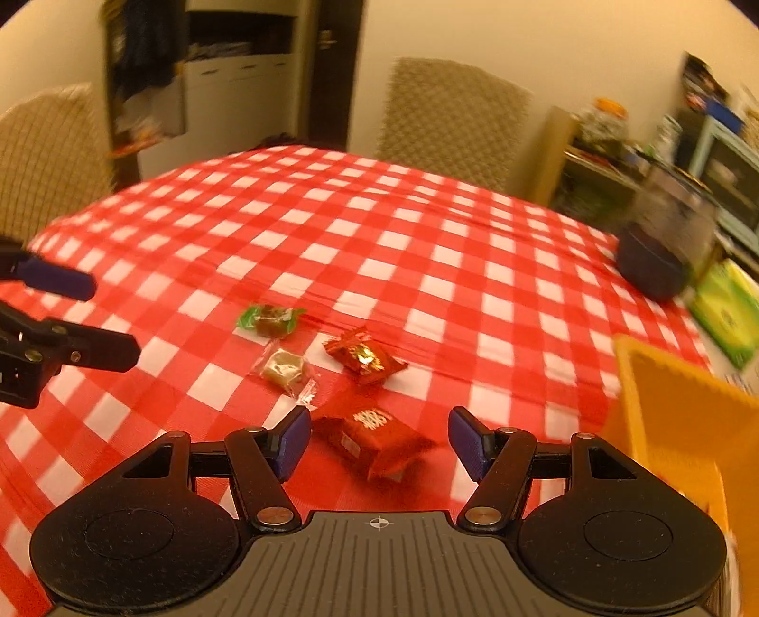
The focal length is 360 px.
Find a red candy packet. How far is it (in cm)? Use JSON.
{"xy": [354, 425], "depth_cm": 16.6}
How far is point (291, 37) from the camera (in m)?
2.155
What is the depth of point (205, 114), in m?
1.807
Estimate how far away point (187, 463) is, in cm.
7.0
